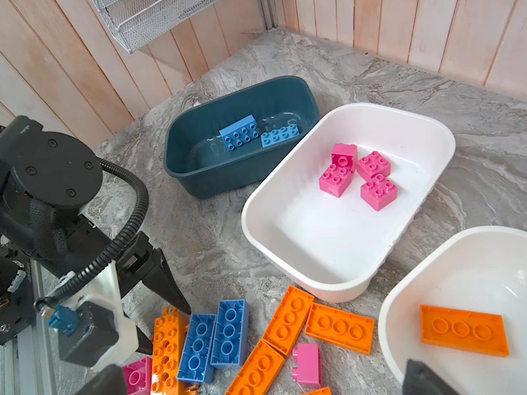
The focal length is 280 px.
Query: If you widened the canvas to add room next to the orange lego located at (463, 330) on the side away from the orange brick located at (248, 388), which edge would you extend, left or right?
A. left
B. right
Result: B
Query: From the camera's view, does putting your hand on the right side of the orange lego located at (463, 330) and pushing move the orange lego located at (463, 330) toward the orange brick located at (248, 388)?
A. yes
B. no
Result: A
